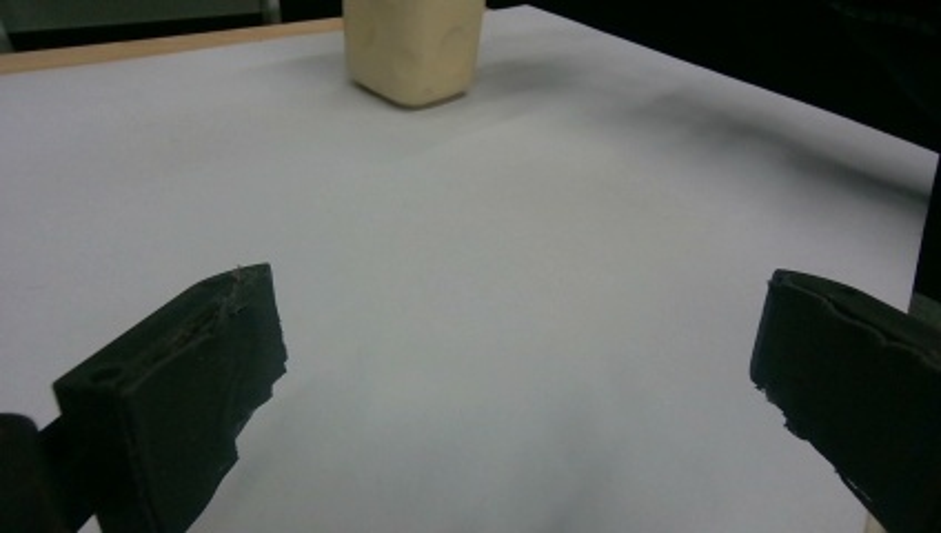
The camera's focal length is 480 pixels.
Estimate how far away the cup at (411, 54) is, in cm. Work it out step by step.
Actual size ≈ 9.6 cm
Edges: (347, 54), (476, 54)
Size in pixels = 476 - 347 = 129 px
Distance = focal length × actual size / size in pixels = 480 × 9.6 / 129 = 35.7 cm
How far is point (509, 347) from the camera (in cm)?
20.2
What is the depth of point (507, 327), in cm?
21.0
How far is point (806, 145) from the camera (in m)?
0.420
